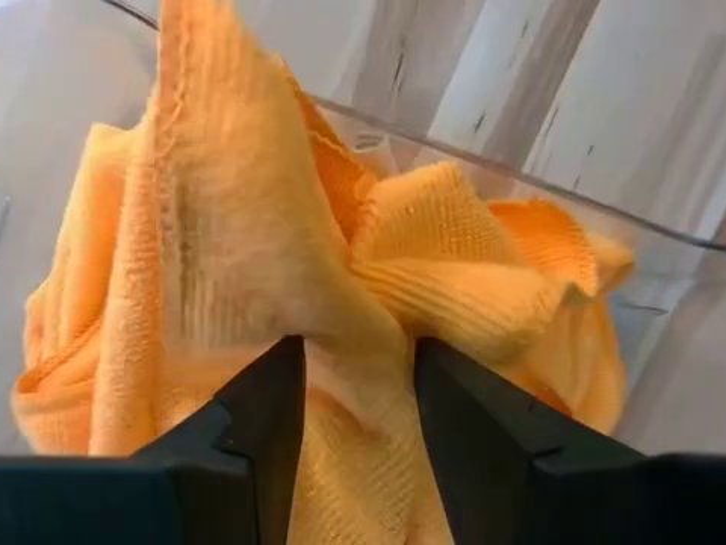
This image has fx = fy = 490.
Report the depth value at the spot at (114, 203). Around 0.152 meters.
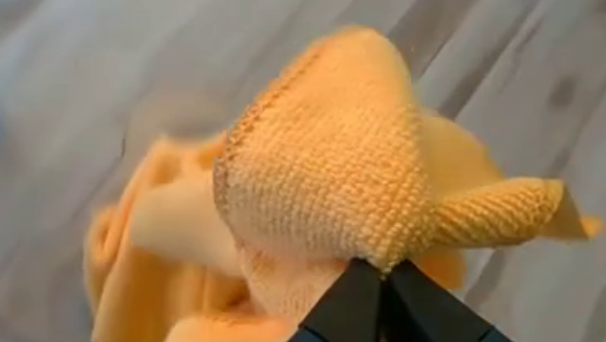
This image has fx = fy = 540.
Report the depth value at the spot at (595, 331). Around 0.414 meters.
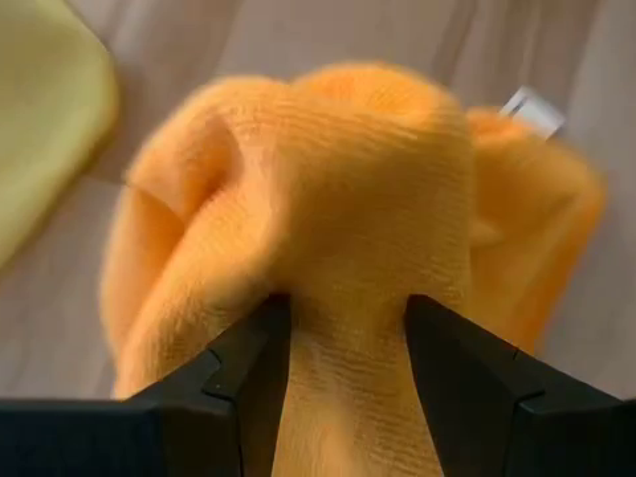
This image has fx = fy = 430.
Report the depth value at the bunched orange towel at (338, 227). Around 0.093 meters.
